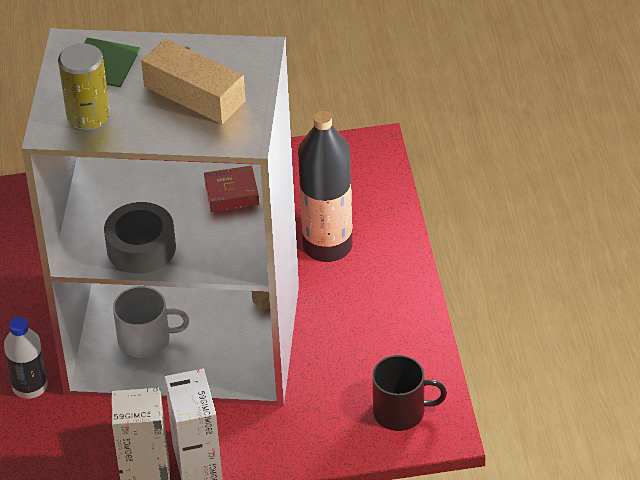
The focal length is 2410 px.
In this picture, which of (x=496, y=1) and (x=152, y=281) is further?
(x=496, y=1)

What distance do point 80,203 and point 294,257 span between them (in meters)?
0.390

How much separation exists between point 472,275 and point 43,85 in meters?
1.654

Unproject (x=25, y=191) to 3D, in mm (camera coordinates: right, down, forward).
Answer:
(-531, -87, 4337)

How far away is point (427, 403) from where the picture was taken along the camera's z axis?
155.35 inches

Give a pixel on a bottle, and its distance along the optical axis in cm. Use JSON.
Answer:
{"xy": [325, 191], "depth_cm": 406.8}

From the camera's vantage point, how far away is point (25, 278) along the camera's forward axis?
13.760 ft

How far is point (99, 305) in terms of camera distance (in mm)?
4131

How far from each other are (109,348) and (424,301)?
544 millimetres

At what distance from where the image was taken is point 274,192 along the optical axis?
3675mm

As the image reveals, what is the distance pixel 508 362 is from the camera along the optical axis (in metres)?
4.954

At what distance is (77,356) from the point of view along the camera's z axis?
13.304 feet

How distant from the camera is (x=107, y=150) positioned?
11.738 feet

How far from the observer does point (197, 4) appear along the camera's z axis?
5.729m

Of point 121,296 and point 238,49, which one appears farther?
point 121,296

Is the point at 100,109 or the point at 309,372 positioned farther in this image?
the point at 309,372

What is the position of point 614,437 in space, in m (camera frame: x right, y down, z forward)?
(0.589, 0.395, 4.814)

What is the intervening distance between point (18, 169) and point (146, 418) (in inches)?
69.00
